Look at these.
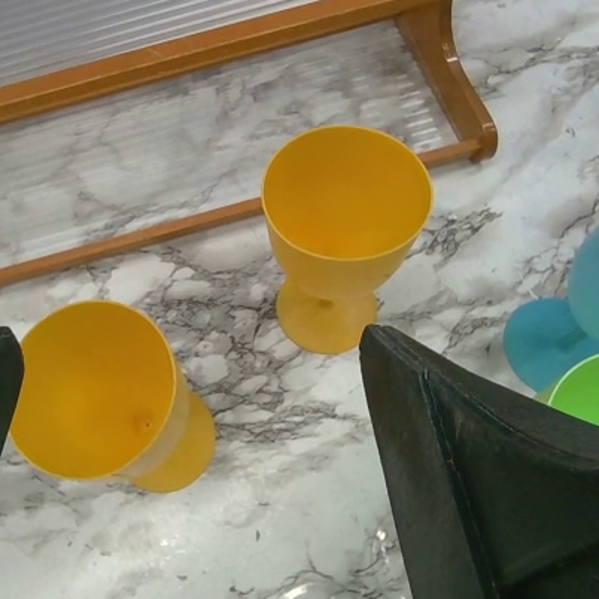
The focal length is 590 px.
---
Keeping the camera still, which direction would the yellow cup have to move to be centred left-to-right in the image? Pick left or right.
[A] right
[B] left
A
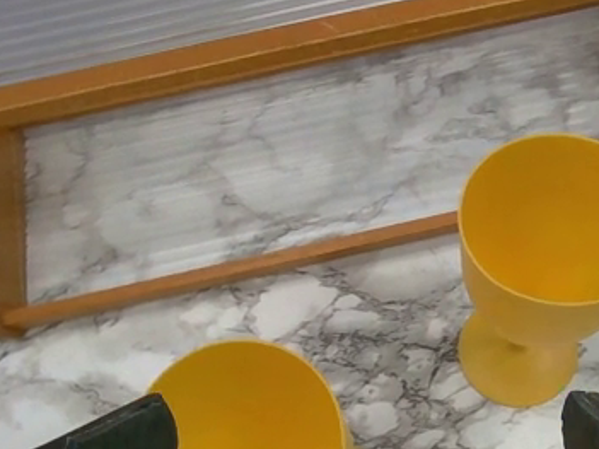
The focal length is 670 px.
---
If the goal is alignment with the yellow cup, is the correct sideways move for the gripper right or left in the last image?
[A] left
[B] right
B
